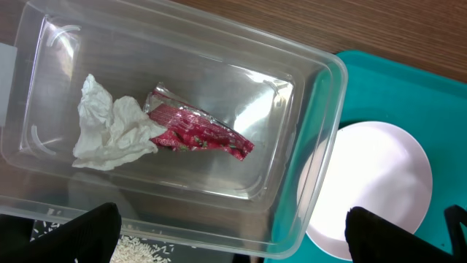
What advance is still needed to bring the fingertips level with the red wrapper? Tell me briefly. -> About 0.162 meters.
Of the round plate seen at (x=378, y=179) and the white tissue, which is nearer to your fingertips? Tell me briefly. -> That would be the white tissue.
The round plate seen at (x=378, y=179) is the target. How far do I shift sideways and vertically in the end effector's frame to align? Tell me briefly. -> It's 0.196 meters right and 0.126 meters down.
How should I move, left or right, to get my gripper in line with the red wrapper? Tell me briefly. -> Left, judging by the image.
